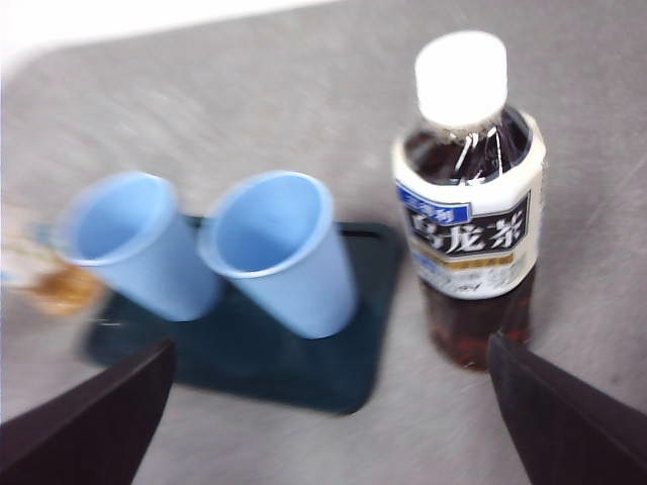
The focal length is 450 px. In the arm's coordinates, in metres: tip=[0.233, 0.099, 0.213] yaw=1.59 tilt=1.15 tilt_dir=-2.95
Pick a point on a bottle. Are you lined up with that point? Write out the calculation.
Bottle: at (468, 167)
Spot straight below the gripper: below the image
Error right in the image: about 0.048 m
Error up in the image: about 0.074 m
Image right, in the arm's axes = (cos(yaw), sin(yaw)) = (cos(1.59), sin(1.59)) = (-0.019, 1.000)
Image up, in the arm's axes = (-sin(yaw), cos(yaw)) = (-1.000, -0.019)
Move = error right * image right + error up * image up = 0.048 * (-0.019, 1.000) + 0.074 * (-1.000, -0.019) = (-0.075, 0.047) m
Target = tip + move = (0.233, 0.099) + (-0.075, 0.047) = (0.158, 0.146) m
Length of the move = sqrt((-0.075)^2 + 0.047^2) = 0.089 m
Lined up (within 0.02 m)? 0.089 >= 0.02, so no
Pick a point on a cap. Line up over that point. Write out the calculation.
Cap: at (461, 66)
Spot straight below the gripper: below the image
Error right in the image: about 0.053 m
Error up in the image: about 0.088 m
Image right, in the arm's axes = (cos(yaw), sin(yaw)) = (cos(1.59), sin(1.59)) = (-0.019, 1.000)
Image up, in the arm's axes = (-sin(yaw), cos(yaw)) = (-1.000, -0.019)
Move = error right * image right + error up * image up = 0.053 * (-0.019, 1.000) + 0.088 * (-1.000, -0.019) = (-0.089, 0.051) m
Target = tip + move = (0.233, 0.099) + (-0.089, 0.051) = (0.144, 0.150) m
Length of the move = sqrt((-0.089)^2 + 0.051^2) = 0.103 m
Already lined up (within 0.02 m)? 0.103 >= 0.02, so no
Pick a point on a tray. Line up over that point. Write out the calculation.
Tray: at (237, 351)
Spot straight below the gripper: below the image
Error right in the image: about -0.142 m
Error up in the image: about 0.118 m
Image right, in the arm's axes = (cos(yaw), sin(yaw)) = (cos(1.59), sin(1.59)) = (-0.019, 1.000)
Image up, in the arm's axes = (-sin(yaw), cos(yaw)) = (-1.000, -0.019)
Move = error right * image right + error up * image up = -0.142 * (-0.019, 1.000) + 0.118 * (-1.000, -0.019) = (-0.115, -0.144) m
Target = tip + move = (0.233, 0.099) + (-0.115, -0.144) = (0.118, -0.045) m
Length of the move = sqrt((-0.115)^2 + (-0.144)^2) = 0.184 m
Already lined up (within 0.02 m)? 0.184 >= 0.02, so no
